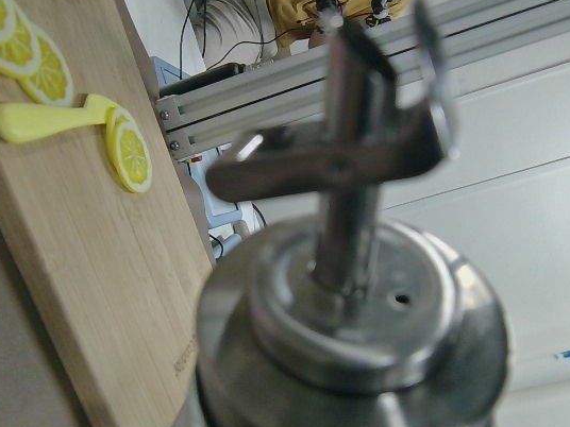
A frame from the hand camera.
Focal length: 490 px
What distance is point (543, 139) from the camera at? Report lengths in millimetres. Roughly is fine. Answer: 2237 millimetres
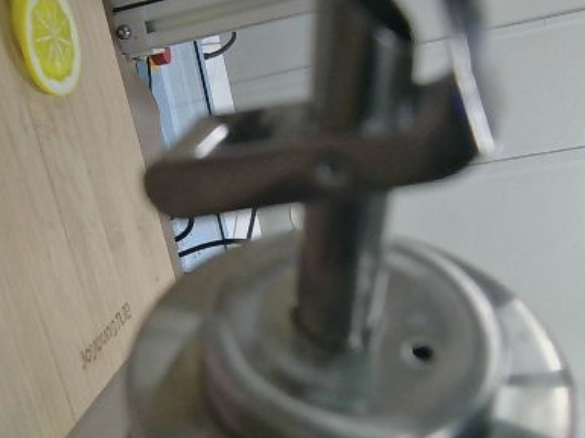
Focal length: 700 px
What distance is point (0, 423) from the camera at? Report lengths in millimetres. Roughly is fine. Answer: 285 millimetres
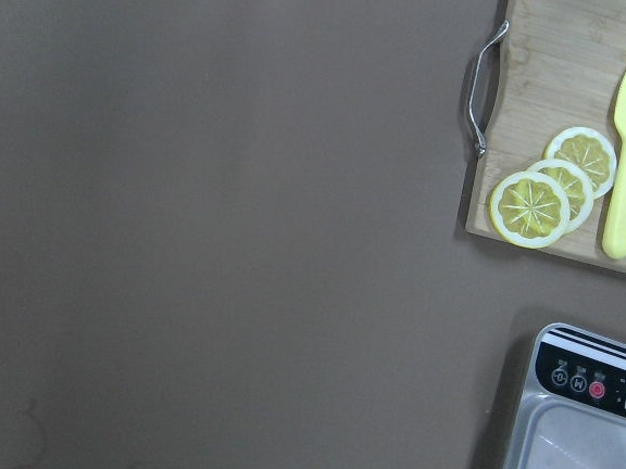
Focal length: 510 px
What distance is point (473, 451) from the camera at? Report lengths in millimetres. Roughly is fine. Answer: 374 millimetres
